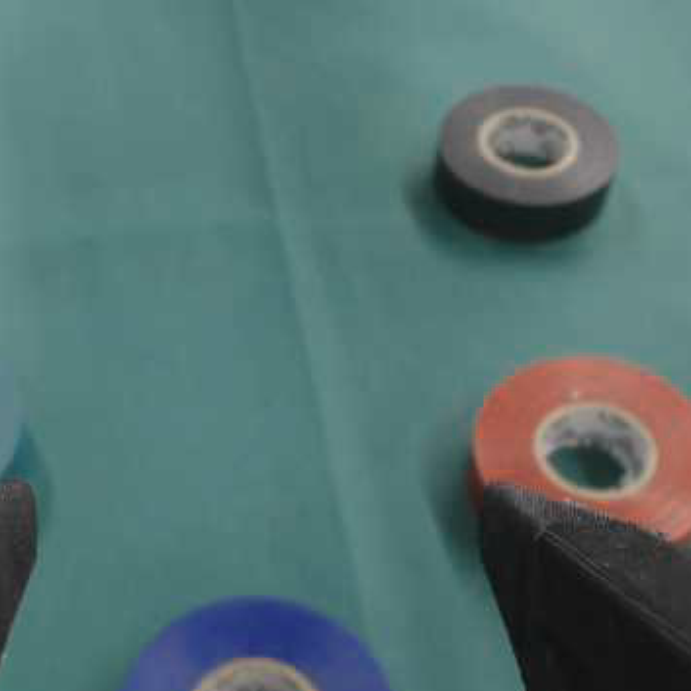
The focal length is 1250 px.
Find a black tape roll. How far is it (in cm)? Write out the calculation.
Pixel: (527, 155)
Edges: (441, 148), (611, 177)
Size in the image = √((611 - 441)² + (177 - 148)²) = 172 px
True size ≈ 6.2 cm
Distance = focal length · true size / size in the image = 1250 · 6.2 / 172 = 45.1 cm
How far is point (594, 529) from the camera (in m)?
0.137
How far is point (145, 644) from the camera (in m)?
0.358
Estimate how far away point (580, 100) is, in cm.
47.4
